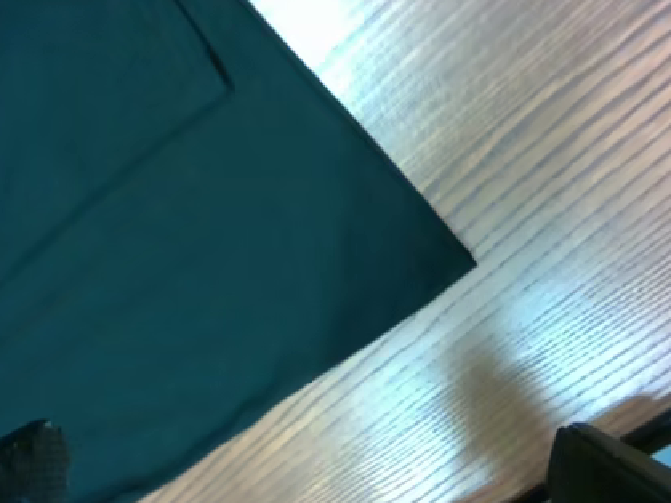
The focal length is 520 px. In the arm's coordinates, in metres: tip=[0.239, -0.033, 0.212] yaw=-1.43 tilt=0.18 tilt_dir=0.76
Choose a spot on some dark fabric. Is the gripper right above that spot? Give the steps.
Dark fabric: pixel (117, 234)
Going straight down, the gripper lands at: (349, 212)
Gap right in the image: about -0.147 m
Gap up in the image: about -0.020 m
Image right, in the arm's axes = (cos(yaw), sin(yaw)) = (cos(-1.43), sin(-1.43)) = (0.140, -0.990)
Image up, in the arm's axes = (-sin(yaw), cos(yaw)) = (0.990, 0.140)
Move = gap right * image right + gap up * image up = -0.147 * (0.140, -0.990) + (-0.020) * (0.990, 0.140) = (-0.040, 0.143) m
Target = tip + move = (0.239, -0.033) + (-0.040, 0.143) = (0.199, 0.110) m
Length of the move = sqrt((-0.040)^2 + 0.143^2) = 0.148 m
Lined up (within 0.02 m)? 0.148 >= 0.02, so no
